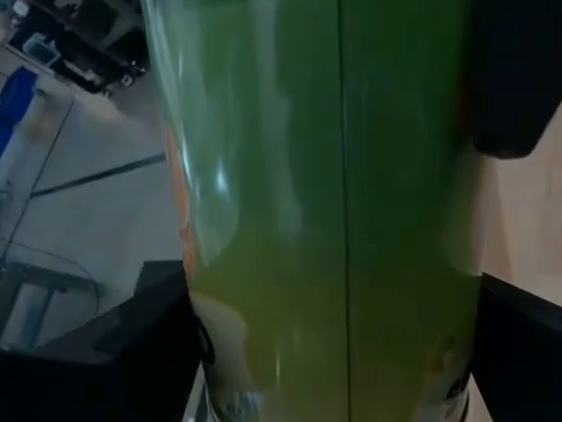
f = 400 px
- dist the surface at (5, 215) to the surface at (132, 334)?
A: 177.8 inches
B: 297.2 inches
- A
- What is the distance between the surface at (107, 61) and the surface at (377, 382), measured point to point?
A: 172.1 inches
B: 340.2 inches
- A
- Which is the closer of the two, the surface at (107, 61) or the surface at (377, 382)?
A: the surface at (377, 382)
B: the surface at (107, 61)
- A
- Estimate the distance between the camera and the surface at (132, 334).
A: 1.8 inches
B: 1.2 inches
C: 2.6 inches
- C
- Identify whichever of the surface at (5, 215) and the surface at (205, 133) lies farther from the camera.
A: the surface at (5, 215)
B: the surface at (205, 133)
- A
